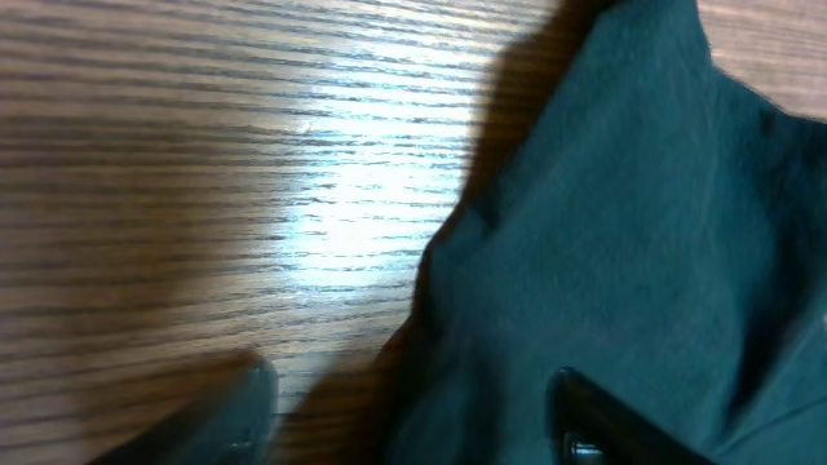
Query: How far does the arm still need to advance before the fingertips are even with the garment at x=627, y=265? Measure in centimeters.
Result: 3.5
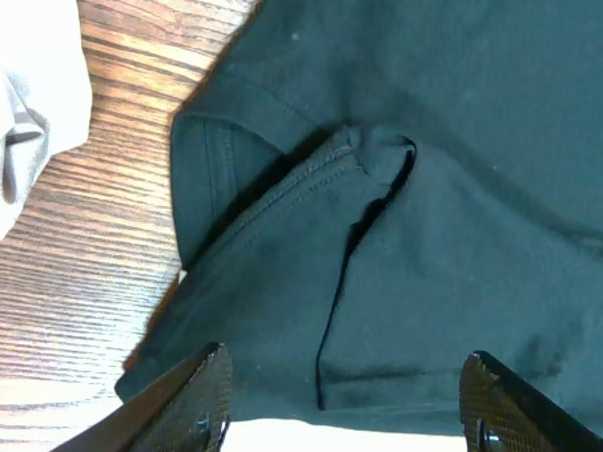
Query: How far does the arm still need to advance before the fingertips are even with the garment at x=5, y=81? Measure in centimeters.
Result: 6.7
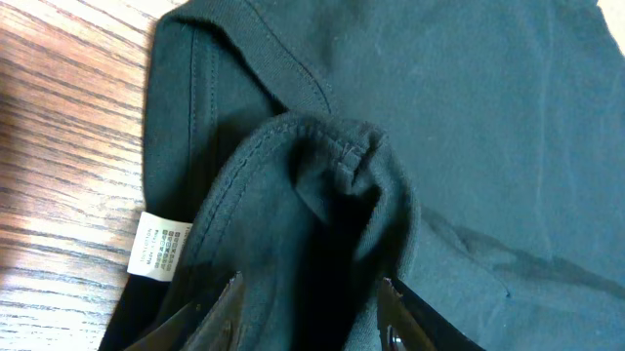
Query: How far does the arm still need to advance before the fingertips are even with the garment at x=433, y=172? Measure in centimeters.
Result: 10.4
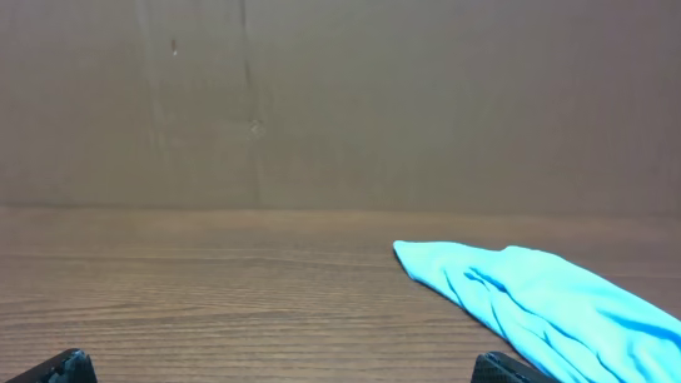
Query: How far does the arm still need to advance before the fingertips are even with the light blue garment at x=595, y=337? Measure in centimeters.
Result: 19.4
